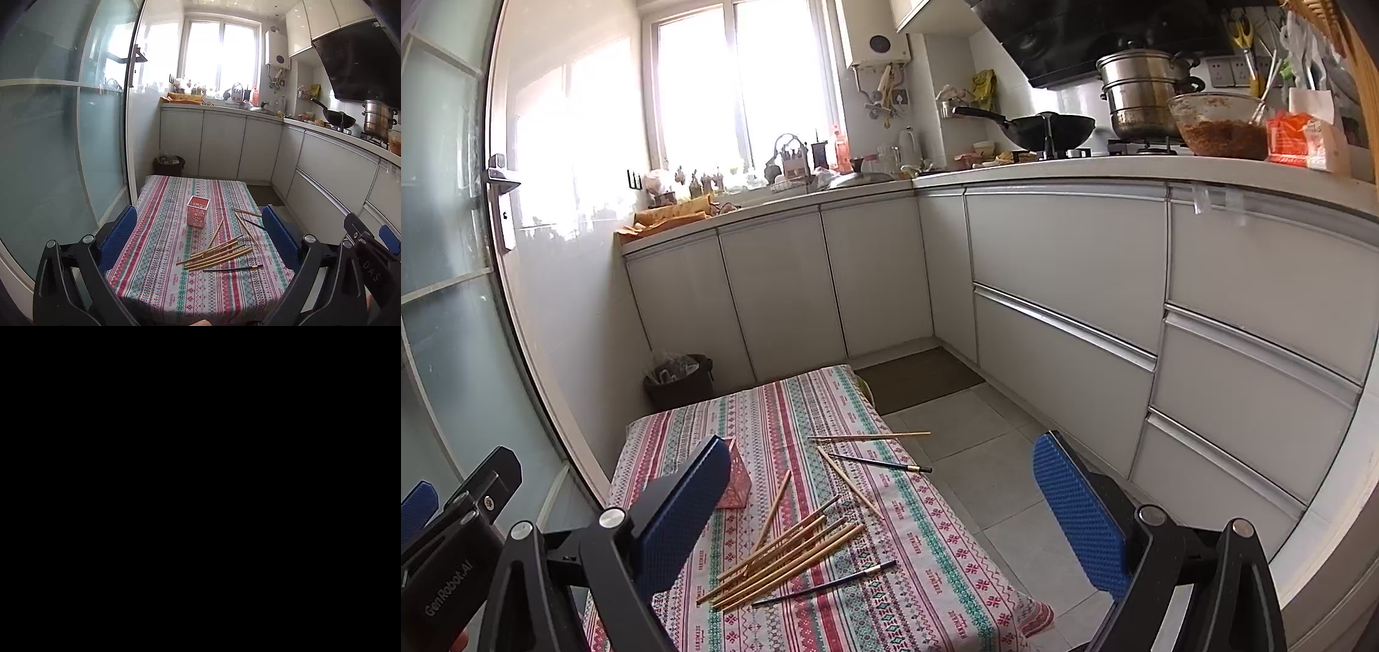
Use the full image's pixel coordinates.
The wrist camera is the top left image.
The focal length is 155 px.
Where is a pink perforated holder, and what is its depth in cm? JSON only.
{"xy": [197, 210], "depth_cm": 55.1}
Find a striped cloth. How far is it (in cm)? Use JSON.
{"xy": [155, 253], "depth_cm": 42.9}
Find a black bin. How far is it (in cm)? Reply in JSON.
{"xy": [169, 165], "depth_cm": 125.2}
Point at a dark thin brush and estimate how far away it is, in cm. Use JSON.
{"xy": [233, 269], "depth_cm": 39.6}
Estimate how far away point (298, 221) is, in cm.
100.1
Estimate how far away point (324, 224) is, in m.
0.69
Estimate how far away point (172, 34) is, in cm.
115.5
